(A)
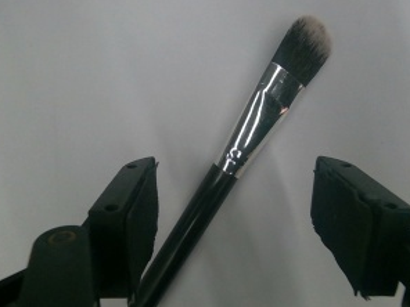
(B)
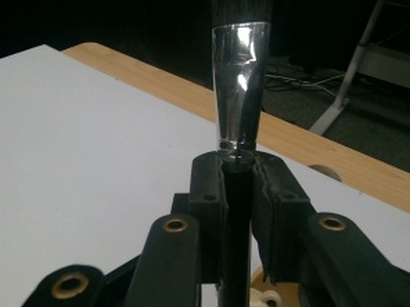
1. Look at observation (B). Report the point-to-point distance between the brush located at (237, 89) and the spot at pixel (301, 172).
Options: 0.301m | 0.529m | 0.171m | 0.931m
0.301m
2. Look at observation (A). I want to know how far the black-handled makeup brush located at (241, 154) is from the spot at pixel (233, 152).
0.003m.
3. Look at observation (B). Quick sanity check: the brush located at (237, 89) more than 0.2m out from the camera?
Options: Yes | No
No
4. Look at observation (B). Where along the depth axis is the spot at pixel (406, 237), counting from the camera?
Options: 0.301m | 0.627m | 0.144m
0.301m
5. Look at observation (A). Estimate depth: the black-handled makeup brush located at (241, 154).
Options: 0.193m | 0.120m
0.120m
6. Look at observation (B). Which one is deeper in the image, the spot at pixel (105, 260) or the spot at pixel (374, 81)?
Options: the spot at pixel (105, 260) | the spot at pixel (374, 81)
the spot at pixel (374, 81)
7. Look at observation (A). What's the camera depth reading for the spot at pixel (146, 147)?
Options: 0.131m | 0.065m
0.131m
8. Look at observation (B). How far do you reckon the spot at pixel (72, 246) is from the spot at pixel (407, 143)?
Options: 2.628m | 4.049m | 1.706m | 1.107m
1.706m
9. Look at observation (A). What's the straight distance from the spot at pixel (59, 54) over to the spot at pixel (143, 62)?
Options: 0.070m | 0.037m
0.037m
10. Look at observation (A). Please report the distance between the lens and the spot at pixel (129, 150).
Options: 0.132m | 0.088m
0.132m
